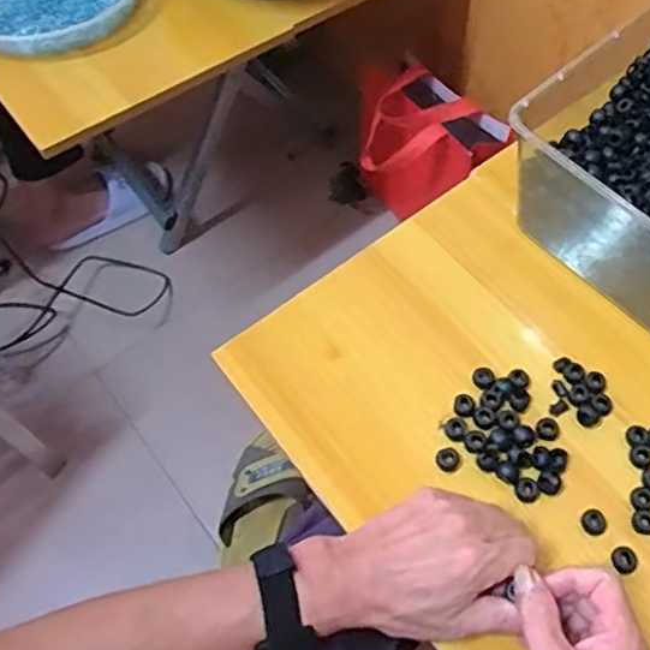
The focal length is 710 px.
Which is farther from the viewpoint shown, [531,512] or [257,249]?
[257,249]

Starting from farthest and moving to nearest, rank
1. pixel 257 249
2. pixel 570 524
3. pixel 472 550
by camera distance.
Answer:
pixel 257 249, pixel 570 524, pixel 472 550

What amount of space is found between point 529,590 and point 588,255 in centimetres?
26.2

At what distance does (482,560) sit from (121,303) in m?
0.82

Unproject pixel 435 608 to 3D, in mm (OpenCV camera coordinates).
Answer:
(72, 174, 464)

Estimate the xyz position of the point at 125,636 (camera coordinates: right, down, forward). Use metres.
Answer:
(-0.104, 0.166, 0.433)

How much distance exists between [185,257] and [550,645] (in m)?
0.92

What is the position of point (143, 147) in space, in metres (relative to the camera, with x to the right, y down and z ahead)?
(-0.315, -0.318, 1.281)

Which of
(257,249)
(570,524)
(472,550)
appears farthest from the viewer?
(257,249)

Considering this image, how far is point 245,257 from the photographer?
3.943ft

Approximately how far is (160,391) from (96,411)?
88 millimetres

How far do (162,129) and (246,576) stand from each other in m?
0.95

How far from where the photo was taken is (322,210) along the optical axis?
1250mm

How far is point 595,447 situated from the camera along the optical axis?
1.786ft

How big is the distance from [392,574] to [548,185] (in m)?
0.32

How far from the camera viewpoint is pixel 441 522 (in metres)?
0.48

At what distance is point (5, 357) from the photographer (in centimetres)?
112.2

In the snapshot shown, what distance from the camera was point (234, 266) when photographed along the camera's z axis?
119.8 cm

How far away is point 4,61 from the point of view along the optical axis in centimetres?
76.6

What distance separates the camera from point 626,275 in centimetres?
55.4

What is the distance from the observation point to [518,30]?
899 mm
